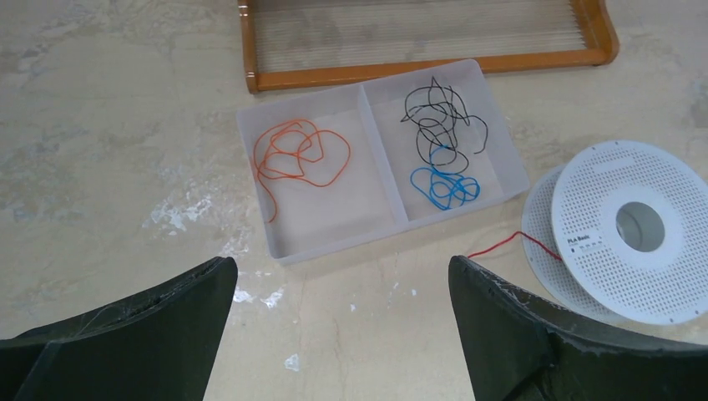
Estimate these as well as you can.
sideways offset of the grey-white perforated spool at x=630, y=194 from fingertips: right by 304 millimetres
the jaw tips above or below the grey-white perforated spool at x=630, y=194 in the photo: below
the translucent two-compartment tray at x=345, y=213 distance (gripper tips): 275 millimetres
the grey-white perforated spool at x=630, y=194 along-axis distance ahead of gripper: 187 millimetres
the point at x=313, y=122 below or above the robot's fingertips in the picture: above
